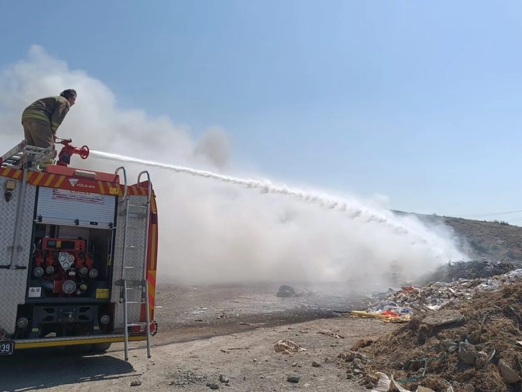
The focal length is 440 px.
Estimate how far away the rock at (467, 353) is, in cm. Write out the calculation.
Edges: (467, 342), (467, 365)
Real span ≈ 28.7 cm
Span in the image = 365 − 342 = 23 px
Depth = focal length × real span ÷ span in the image = 440 × 28.7 ÷ 23 = 549.0 cm
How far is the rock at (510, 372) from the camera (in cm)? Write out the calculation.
Edges: (498, 361), (519, 381)
Real span ≈ 33.9 cm
Span in the image = √((519 − 498)² + (381 − 361)²) = 29 px
Depth = focal length × real span ÷ span in the image = 440 × 33.9 ÷ 29 = 514.3 cm
